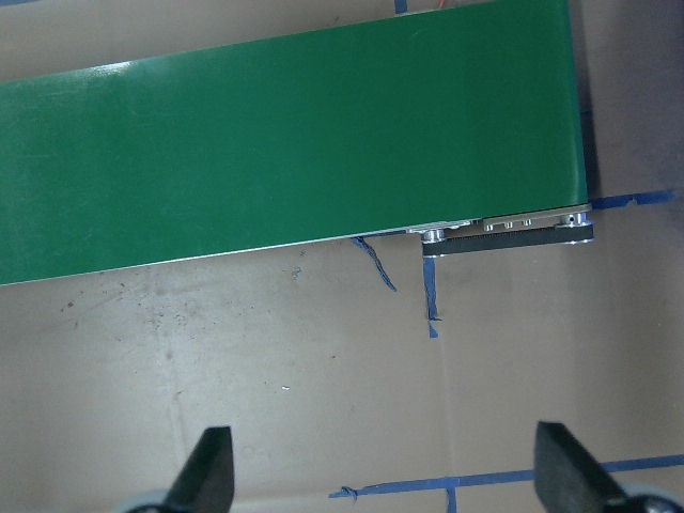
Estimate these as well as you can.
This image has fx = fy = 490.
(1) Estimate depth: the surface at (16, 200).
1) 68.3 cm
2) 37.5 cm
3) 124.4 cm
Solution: 2
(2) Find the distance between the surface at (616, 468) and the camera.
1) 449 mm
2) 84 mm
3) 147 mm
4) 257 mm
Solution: 1
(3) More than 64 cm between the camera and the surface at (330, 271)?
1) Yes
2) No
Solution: 2
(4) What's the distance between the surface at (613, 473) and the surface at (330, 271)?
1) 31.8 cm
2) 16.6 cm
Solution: 1
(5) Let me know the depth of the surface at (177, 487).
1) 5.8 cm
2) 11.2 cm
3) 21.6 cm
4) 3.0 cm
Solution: 2
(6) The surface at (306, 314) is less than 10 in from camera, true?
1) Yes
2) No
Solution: 2
